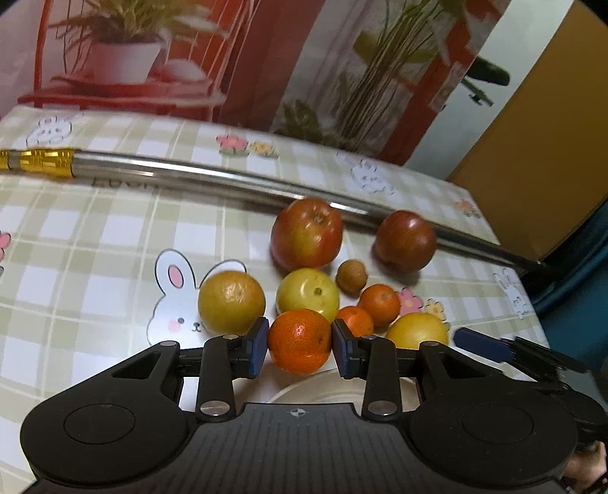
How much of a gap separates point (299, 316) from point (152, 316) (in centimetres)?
10.8

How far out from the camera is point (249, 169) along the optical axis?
1.010 ft

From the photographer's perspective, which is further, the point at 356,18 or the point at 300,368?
the point at 356,18

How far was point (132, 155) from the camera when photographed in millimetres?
218

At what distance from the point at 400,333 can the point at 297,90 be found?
19.51 inches

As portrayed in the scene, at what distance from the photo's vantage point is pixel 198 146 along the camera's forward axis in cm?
30.3

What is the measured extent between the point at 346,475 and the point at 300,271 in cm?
16.4

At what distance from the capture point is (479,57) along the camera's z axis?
0.561 metres

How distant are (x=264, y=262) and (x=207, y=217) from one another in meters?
0.066

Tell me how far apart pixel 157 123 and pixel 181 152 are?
3.18 inches

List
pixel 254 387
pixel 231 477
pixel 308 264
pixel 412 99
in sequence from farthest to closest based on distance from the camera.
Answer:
pixel 412 99 → pixel 308 264 → pixel 254 387 → pixel 231 477

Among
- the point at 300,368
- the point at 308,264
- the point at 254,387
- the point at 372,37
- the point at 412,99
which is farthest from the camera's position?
the point at 412,99

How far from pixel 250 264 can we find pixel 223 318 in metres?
0.075

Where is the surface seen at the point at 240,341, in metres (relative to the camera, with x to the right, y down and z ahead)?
(-0.023, 0.033, 0.107)

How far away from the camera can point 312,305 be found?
0.189 metres

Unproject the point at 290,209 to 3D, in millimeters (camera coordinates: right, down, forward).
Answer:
(-7, -37, 223)

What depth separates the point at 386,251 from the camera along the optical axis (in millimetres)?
274

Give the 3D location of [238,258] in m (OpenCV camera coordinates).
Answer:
(-0.050, 0.002, 0.232)

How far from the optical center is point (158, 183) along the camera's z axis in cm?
23.5

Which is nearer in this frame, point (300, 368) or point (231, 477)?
point (231, 477)

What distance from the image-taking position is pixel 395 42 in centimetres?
42.4

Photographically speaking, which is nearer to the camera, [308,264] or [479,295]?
[308,264]

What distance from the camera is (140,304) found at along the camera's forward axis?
177 mm
